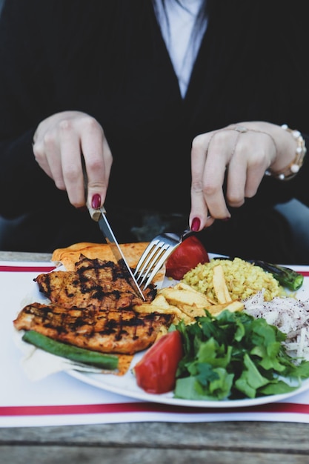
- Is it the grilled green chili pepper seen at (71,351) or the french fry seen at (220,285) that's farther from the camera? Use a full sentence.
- Of the grilled green chili pepper seen at (71,351) and the french fry seen at (220,285), the more remote from the camera is the french fry.
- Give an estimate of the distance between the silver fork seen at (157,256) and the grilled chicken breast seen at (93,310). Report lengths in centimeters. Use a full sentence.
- The silver fork seen at (157,256) and the grilled chicken breast seen at (93,310) sit about 10.2 cm from each other.
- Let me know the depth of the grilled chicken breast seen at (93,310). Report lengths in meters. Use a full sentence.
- From the lens, the grilled chicken breast seen at (93,310) is about 0.692 m away.
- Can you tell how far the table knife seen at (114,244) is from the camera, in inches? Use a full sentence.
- The table knife seen at (114,244) lies at roughly 30.4 in from the camera.
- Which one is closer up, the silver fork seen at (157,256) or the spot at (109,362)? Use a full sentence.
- Of the silver fork seen at (157,256) and the spot at (109,362), nearest the camera position is the spot at (109,362).
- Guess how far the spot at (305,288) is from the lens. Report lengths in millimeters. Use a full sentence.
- The distance from the camera to the spot at (305,288) is 814 mm.
